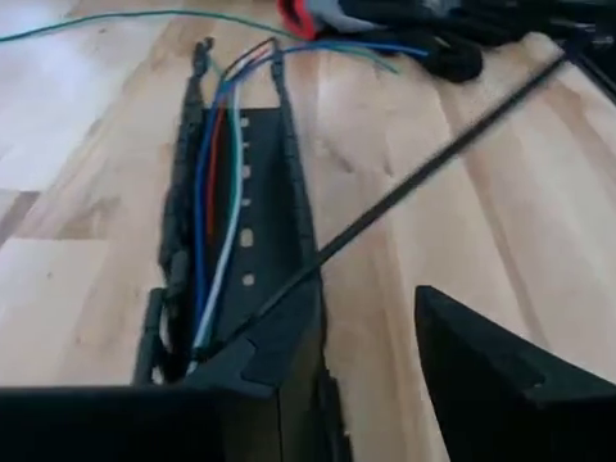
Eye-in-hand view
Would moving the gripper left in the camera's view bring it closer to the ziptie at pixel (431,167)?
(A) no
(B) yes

A

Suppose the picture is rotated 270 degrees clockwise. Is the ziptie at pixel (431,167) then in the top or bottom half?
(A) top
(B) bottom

A

